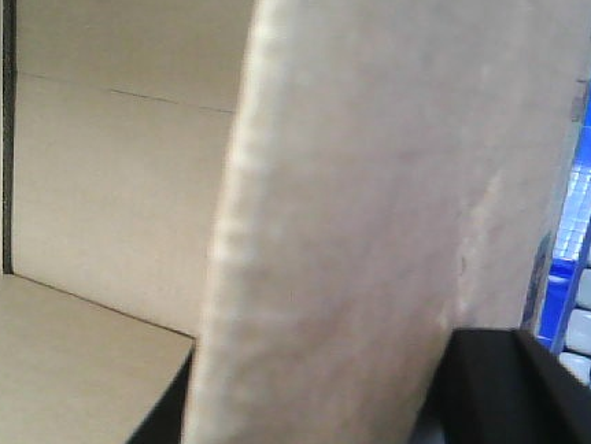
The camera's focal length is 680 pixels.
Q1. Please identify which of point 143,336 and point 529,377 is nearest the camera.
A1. Point 529,377

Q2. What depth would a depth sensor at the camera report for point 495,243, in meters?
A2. 0.128 meters

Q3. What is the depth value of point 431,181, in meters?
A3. 0.087 meters

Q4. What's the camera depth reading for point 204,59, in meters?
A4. 0.334 meters

